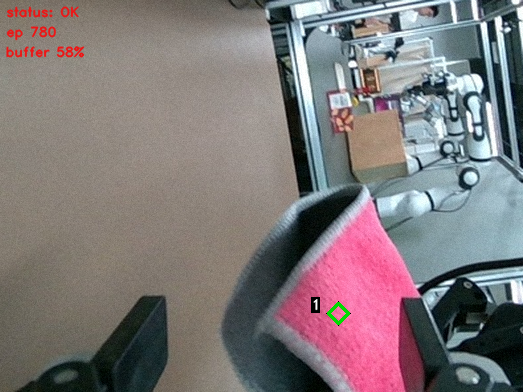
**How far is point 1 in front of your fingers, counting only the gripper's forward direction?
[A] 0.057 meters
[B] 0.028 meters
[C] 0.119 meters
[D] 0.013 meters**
D

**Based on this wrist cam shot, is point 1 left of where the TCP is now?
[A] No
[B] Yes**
A

